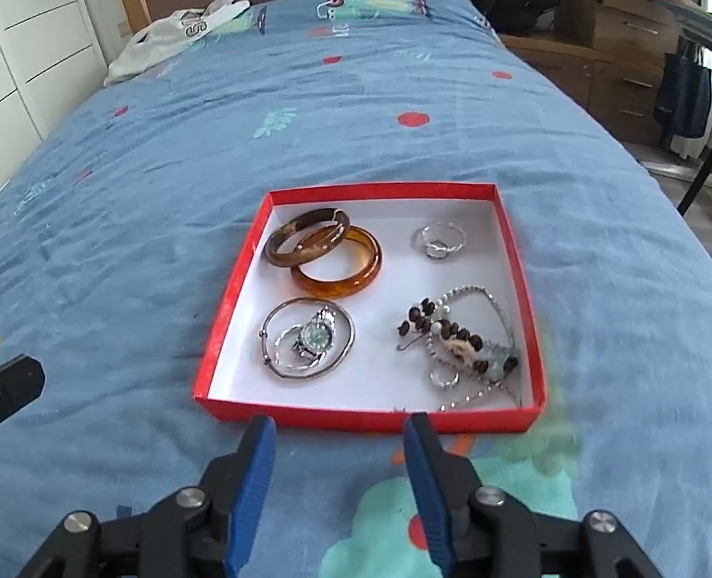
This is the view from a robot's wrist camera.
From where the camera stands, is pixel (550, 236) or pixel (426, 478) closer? pixel (426, 478)
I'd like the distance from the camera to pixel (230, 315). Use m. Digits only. 0.270
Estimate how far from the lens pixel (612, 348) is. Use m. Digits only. 0.232
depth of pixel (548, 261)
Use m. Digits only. 0.290
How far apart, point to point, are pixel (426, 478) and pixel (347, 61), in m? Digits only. 0.830
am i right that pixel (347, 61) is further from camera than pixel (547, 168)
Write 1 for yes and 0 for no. 1
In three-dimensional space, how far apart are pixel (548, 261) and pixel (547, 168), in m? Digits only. 0.152
